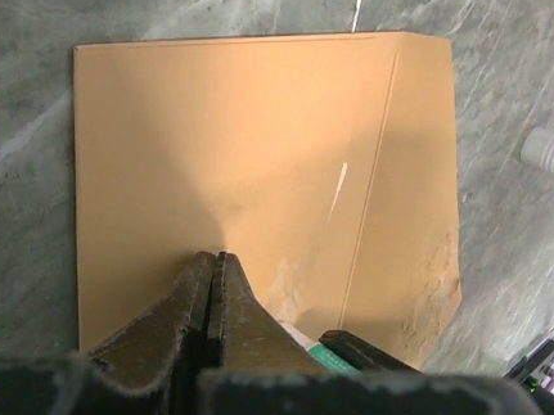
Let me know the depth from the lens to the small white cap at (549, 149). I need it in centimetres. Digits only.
29.3
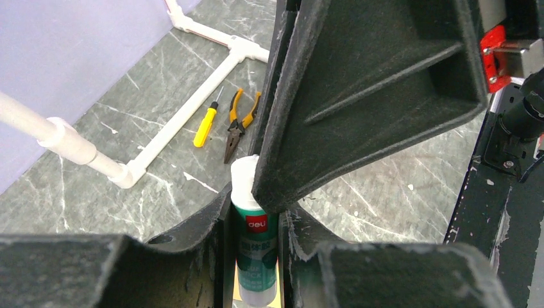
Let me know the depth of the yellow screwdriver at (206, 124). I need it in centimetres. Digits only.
53.0
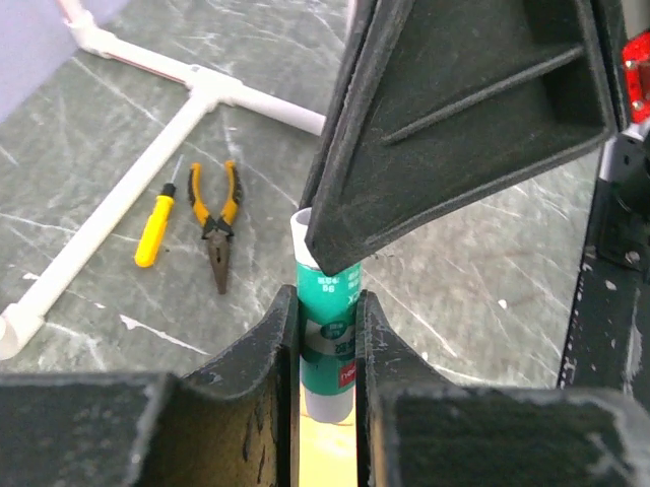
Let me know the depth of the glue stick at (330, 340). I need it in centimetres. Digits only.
13.0
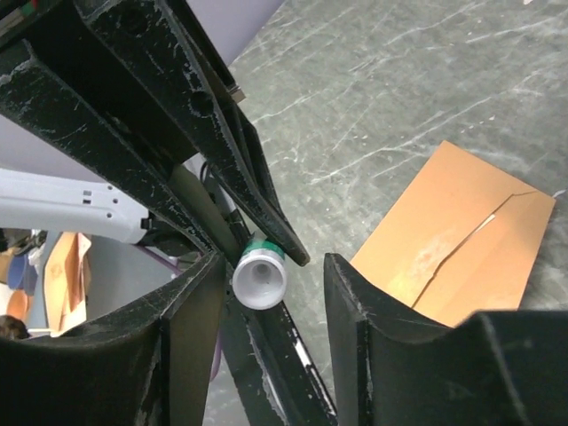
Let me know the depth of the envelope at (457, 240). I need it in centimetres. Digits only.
38.6
